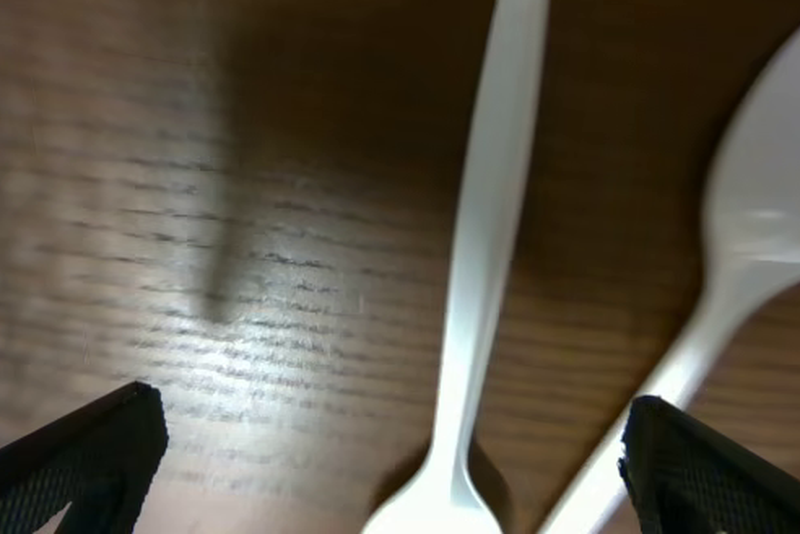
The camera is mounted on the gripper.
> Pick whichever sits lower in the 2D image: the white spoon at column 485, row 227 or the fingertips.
the fingertips
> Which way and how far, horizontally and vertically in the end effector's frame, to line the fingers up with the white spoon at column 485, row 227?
1.9 centimetres right, then 2.9 centimetres up
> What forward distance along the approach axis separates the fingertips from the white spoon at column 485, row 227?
2.6 centimetres
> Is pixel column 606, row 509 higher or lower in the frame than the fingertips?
lower
